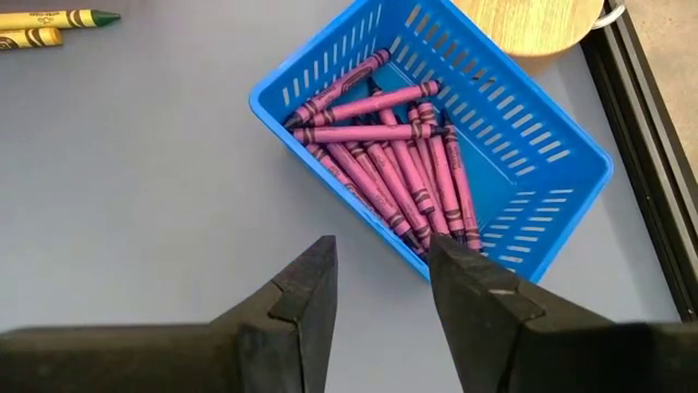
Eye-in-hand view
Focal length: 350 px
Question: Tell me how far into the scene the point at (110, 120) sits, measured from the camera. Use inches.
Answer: Close to 7.6 inches.

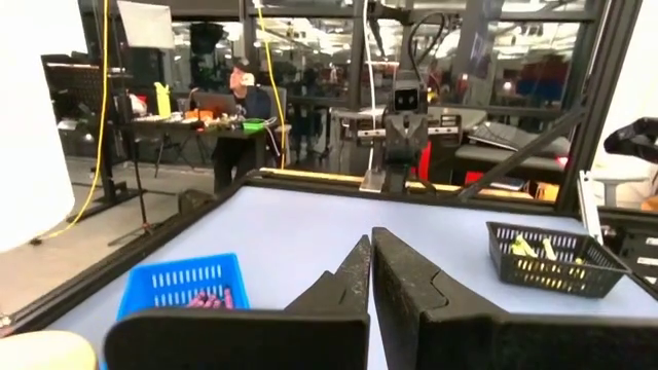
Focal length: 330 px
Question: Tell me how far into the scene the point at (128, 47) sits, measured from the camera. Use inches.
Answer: Close to 132.2 inches.

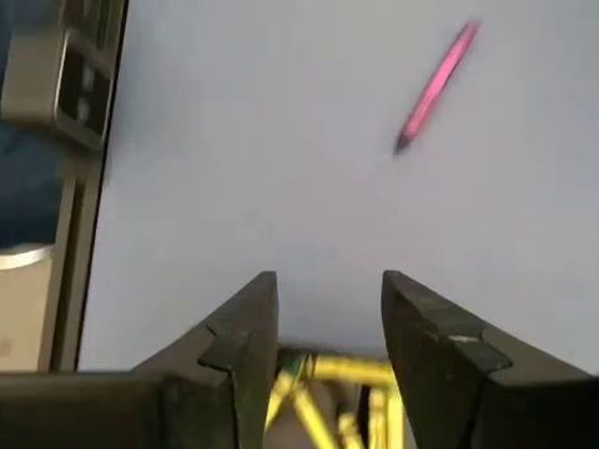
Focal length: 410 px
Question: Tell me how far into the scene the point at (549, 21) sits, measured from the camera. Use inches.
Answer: Close to 10.0 inches.

